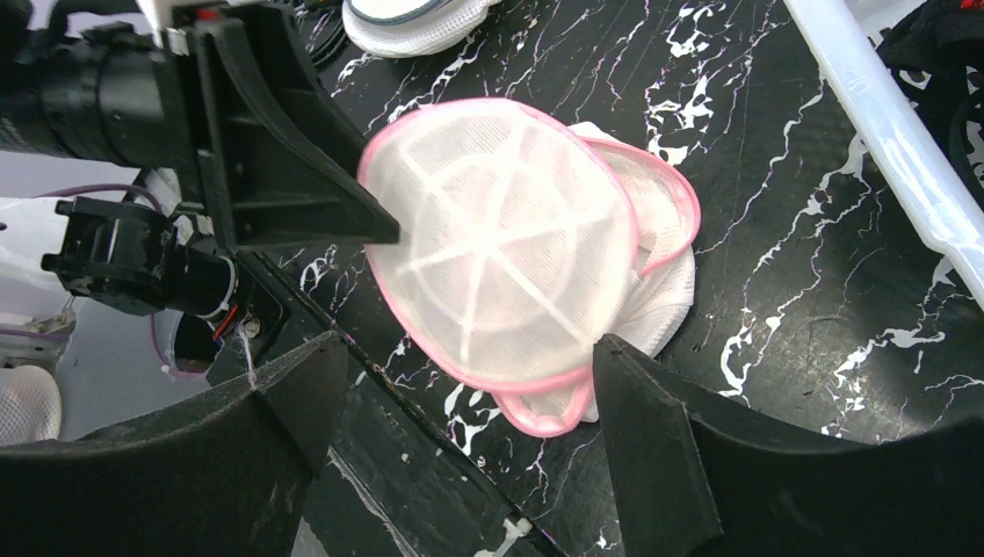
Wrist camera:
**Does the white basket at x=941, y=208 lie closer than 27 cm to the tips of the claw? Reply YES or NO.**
YES

